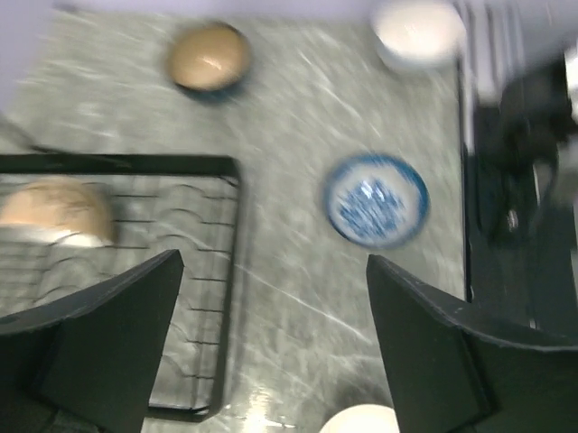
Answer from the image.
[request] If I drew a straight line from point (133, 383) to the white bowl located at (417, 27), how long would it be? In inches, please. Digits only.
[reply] 21.8
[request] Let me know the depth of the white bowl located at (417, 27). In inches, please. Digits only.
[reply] 19.4
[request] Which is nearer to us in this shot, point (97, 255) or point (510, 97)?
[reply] point (510, 97)
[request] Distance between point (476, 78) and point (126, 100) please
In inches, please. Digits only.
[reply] 21.2
